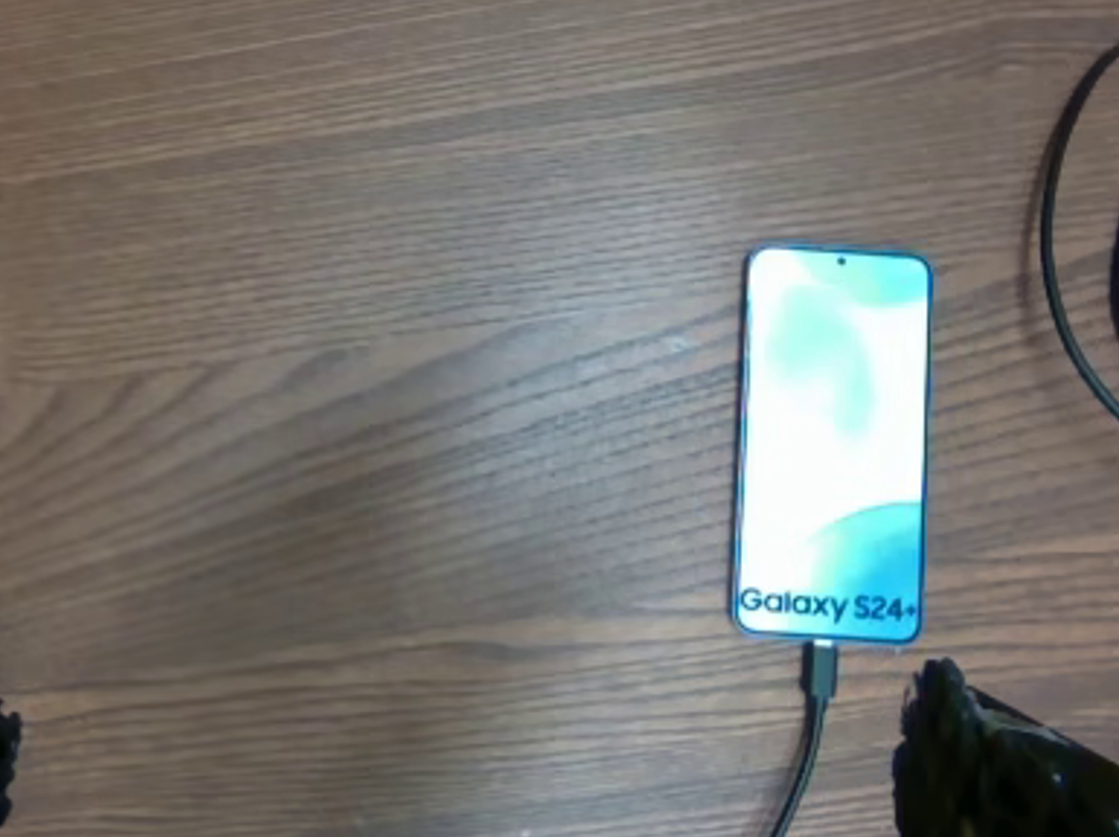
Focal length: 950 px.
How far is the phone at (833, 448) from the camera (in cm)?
38.6
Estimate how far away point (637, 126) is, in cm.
40.2
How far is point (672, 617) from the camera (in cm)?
38.4
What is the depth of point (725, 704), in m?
0.381
